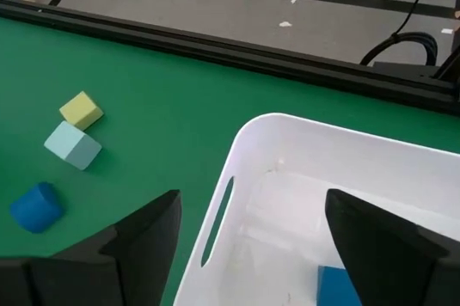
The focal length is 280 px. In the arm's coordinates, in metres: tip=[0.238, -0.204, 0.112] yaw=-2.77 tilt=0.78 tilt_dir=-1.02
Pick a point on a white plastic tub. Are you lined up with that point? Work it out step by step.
White plastic tub: pixel (361, 168)
Going straight down, the gripper lands at: (265, 235)
Gap right in the image ≈ 0.067 m
Gap up in the image ≈ 0.037 m
Image right, in the arm's axes = (cos(yaw), sin(yaw)) = (cos(-2.77), sin(-2.77)) = (-0.932, -0.363)
Image up, in the arm's axes = (-sin(yaw), cos(yaw)) = (0.363, -0.932)
Move = gap right × image right + gap up × image up = 0.067 × (-0.932, -0.363) + 0.037 × (0.363, -0.932) = (-0.049, -0.059) m
New position = tip + move = (0.238, -0.204) + (-0.049, -0.059) = (0.189, -0.263) m
Length of the move = √((-0.049)² + (-0.059)²) = 0.077 m
Lined up (within 0.02 m)? 0.077 ≥ 0.02, so no
